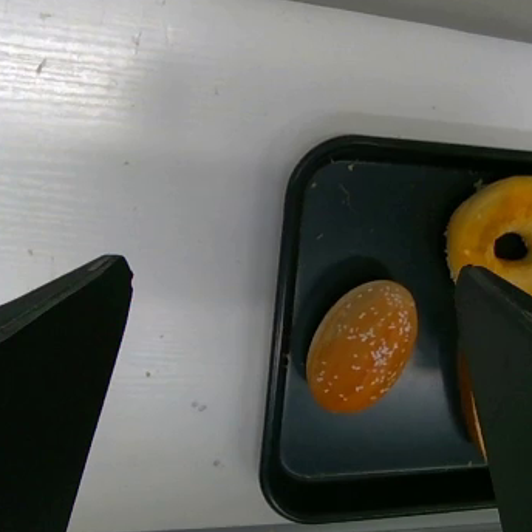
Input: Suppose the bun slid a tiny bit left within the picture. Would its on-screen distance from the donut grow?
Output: Yes.
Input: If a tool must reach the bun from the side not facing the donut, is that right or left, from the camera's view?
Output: Left.
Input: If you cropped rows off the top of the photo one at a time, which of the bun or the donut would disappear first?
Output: The donut.
